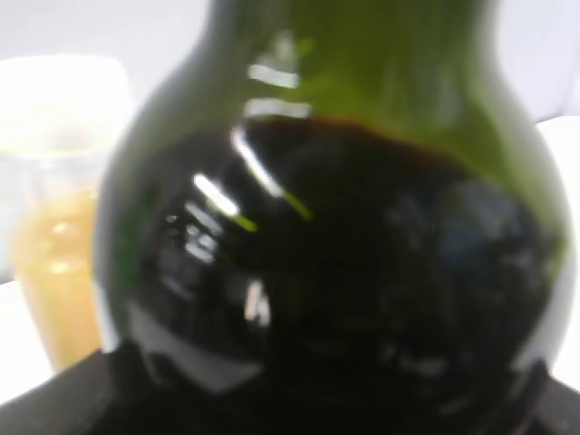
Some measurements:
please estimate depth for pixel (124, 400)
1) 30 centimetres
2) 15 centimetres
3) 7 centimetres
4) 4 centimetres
3
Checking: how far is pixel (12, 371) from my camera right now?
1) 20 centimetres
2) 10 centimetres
1
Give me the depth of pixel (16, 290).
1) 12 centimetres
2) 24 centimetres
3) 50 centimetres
2
